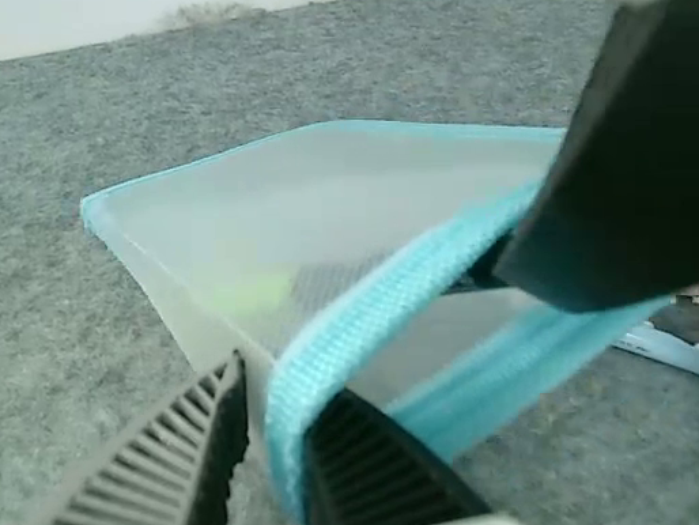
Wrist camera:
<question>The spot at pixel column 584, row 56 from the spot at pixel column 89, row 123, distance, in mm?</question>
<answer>~288 millimeters</answer>
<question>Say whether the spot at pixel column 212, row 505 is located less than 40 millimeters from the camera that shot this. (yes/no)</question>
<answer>no</answer>
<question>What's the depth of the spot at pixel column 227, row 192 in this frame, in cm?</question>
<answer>~27.3 centimeters</answer>
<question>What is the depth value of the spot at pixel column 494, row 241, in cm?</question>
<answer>~10.8 centimeters</answer>
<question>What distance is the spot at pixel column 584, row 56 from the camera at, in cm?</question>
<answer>~37.2 centimeters</answer>
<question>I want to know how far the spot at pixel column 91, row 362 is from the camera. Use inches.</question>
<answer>~9.0 inches</answer>
